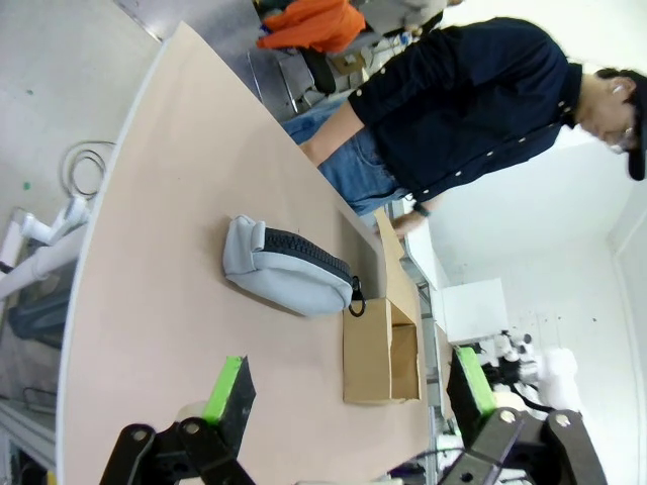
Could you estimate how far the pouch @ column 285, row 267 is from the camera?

About 390 mm

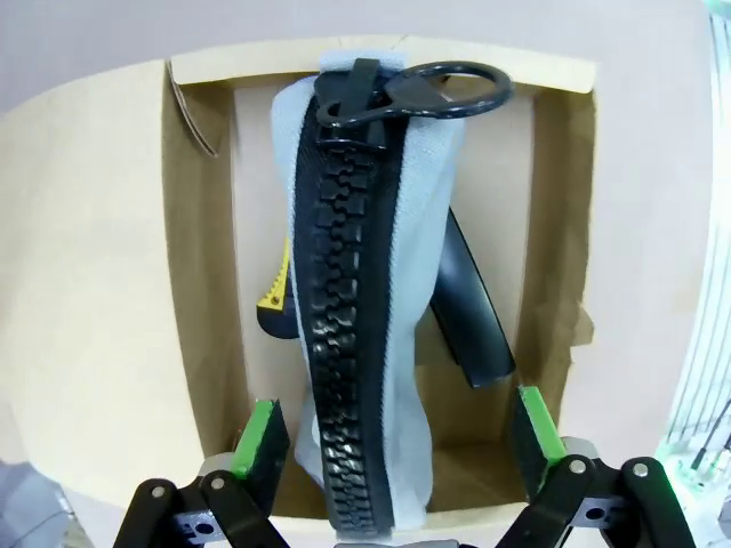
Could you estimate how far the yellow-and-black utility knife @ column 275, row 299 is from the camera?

About 251 mm

